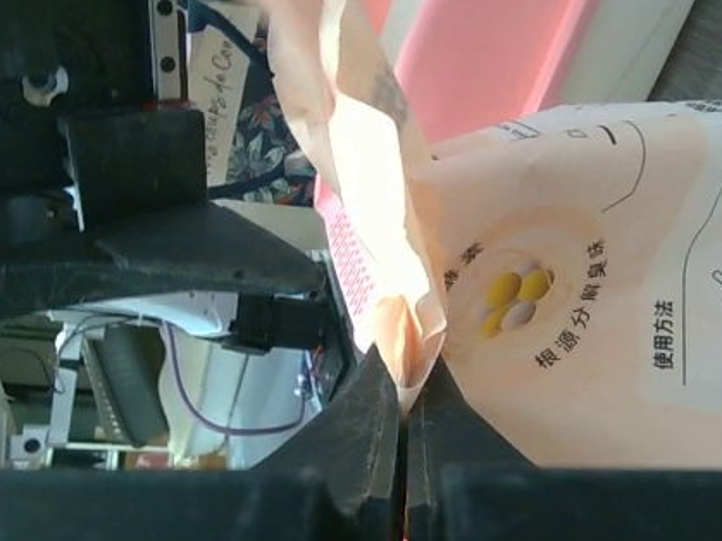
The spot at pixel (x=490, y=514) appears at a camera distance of 1.3 in.
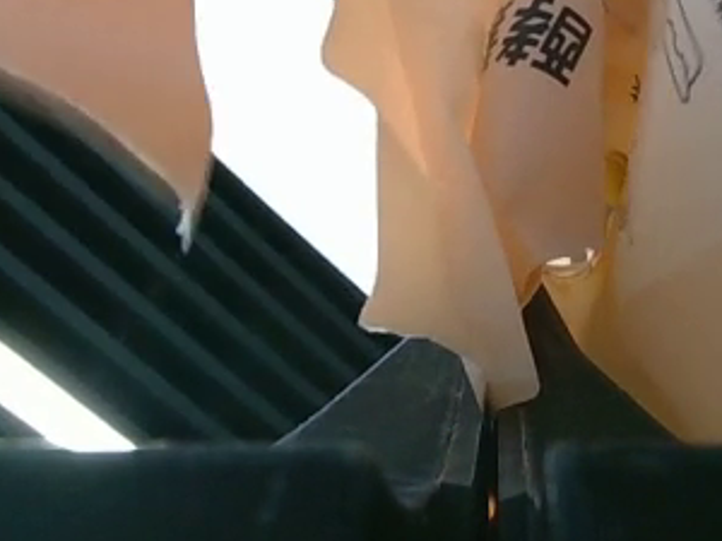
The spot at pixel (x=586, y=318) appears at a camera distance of 5.0 in.
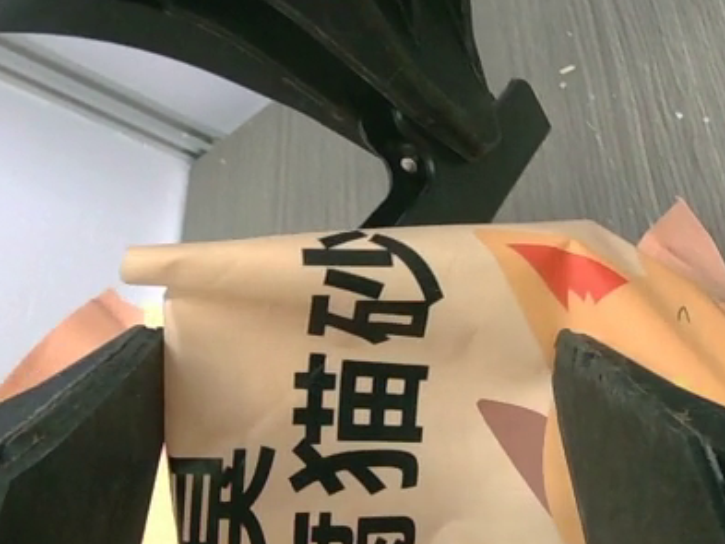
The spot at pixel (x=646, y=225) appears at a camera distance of 11.9 in.
